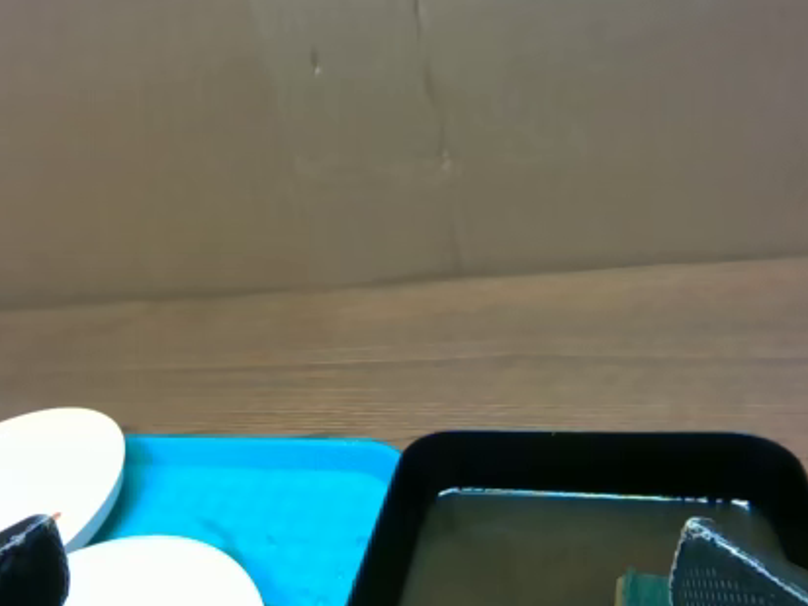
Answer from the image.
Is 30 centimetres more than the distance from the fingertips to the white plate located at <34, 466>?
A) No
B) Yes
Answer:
A
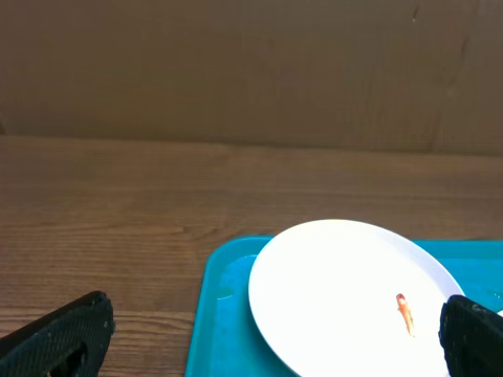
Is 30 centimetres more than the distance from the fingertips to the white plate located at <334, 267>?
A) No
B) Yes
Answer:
B
